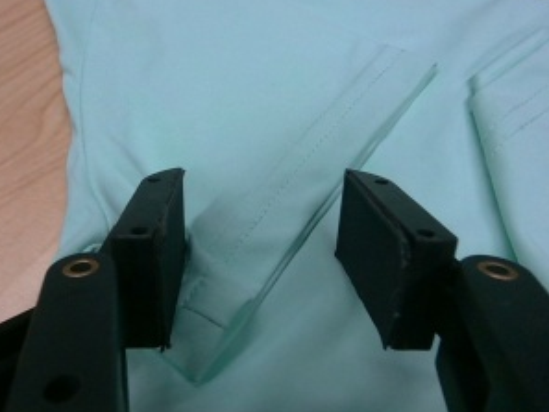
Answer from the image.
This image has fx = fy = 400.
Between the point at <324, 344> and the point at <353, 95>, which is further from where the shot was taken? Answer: The point at <353, 95>.
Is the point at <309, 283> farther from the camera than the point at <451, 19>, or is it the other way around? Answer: The point at <451, 19>.
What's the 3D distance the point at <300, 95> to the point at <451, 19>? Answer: 76 mm.
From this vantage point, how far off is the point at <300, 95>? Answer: 132 mm.
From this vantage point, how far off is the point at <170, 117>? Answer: 119 mm.
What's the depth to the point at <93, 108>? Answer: 119 mm.
